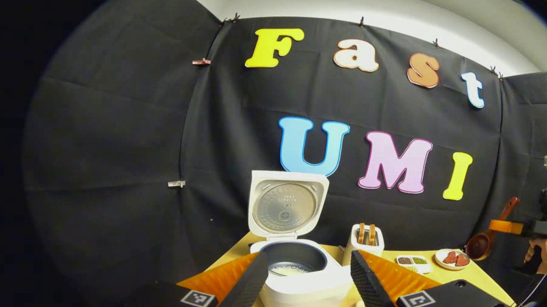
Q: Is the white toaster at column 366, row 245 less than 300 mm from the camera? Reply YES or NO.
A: NO
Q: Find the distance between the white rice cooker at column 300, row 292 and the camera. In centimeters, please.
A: It's about 28.7 cm away.
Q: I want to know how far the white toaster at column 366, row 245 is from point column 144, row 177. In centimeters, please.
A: 95.7 cm
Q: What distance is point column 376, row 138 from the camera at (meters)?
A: That's 0.791 m.
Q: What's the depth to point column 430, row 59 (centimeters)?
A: About 67.7 cm.
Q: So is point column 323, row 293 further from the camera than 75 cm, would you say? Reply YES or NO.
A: NO
